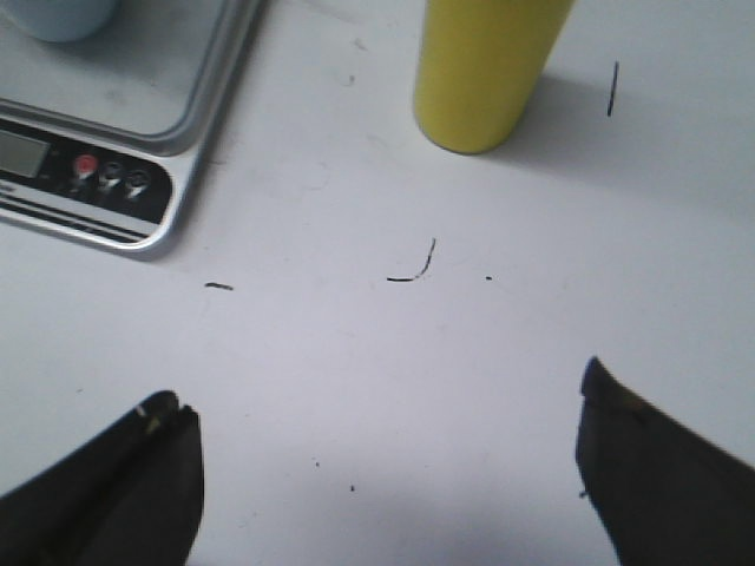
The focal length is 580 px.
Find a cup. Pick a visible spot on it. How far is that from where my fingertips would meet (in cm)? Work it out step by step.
Where the fingertips would meet: pixel (388, 428), depth: about 11.7 cm
Cup: pixel (486, 47), depth: about 25.1 cm
Forward = object depth - fingertip depth = 25.1 - 11.7 = 13.4 cm
Right of the fingertips: about 4.5 cm
Down from the fingertips: about -12.7 cm
Total distance = sqrt(forward^2 + right^2 + down^2) = sqrt(13.4^2 + 4.5^2 + (-12.7)^2) = 19.0 cm
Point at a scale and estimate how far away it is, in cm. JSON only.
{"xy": [109, 114], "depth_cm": 30.4}
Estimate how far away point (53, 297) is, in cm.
31.3
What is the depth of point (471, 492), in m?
0.29
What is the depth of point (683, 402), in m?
0.31
